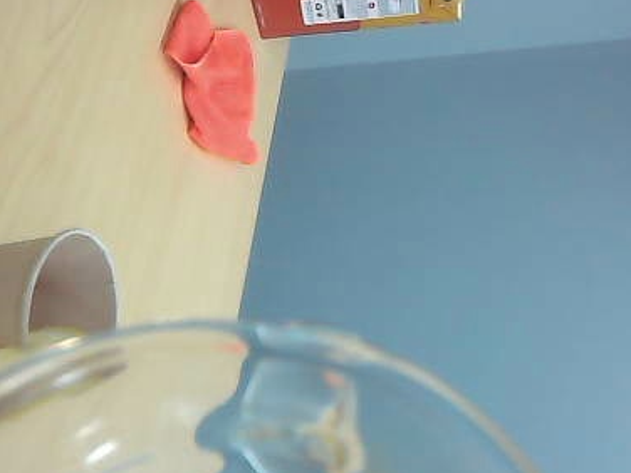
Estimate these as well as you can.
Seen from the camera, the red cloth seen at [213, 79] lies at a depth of 69 cm.
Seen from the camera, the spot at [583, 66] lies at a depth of 228 cm.
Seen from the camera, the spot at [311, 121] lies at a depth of 246 cm.
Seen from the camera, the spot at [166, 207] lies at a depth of 64 cm.
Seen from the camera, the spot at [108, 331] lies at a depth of 37 cm.
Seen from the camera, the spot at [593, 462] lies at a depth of 156 cm.
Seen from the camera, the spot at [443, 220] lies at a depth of 205 cm.
